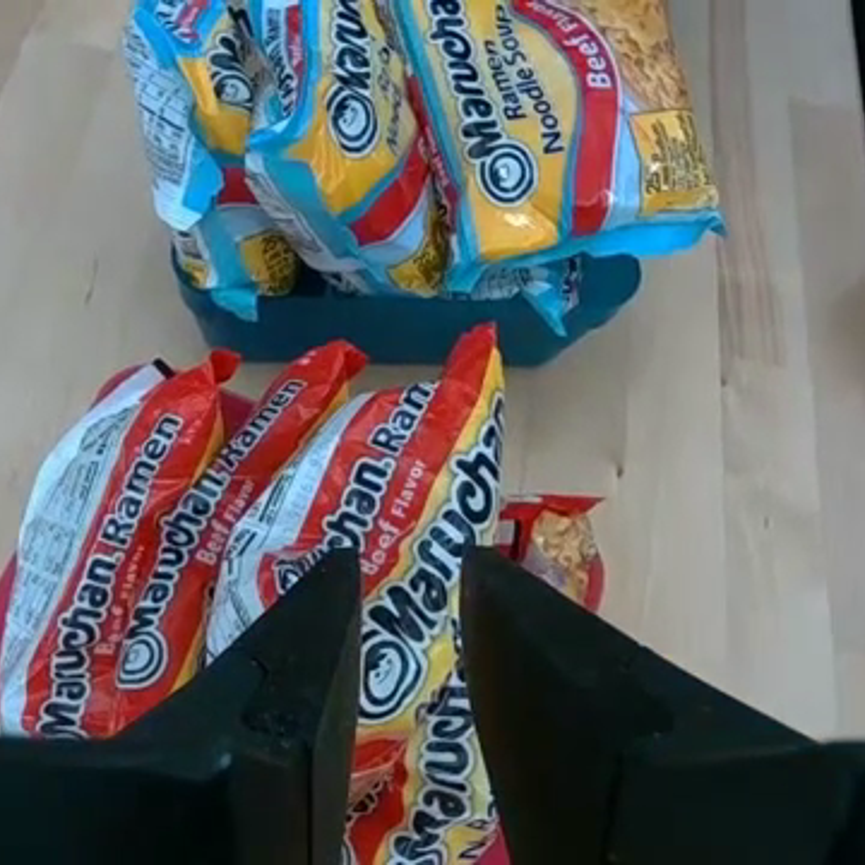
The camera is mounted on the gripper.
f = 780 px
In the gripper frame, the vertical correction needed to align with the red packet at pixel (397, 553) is 0.03 m down.
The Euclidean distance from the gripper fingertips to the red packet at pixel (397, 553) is 0.08 m.
